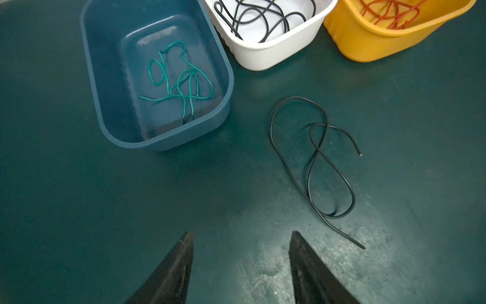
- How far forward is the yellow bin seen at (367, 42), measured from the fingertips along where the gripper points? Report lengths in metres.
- 0.197 metres forward.
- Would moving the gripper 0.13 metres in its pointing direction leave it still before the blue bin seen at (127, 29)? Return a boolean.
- True
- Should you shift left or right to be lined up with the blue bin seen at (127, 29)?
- That's left.
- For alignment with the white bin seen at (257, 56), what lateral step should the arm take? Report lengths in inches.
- 1.1 inches to the right, approximately.
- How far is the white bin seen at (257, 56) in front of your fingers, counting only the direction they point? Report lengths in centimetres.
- 19.5 centimetres.
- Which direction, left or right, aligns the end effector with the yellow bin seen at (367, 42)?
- I'd say right.
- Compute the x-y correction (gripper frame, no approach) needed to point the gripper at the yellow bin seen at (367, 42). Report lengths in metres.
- Go 0.175 metres to the right and 0.102 metres up.
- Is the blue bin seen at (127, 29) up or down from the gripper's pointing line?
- To aim directly at the blue bin seen at (127, 29), the end effector must shift, in its own frame, up.
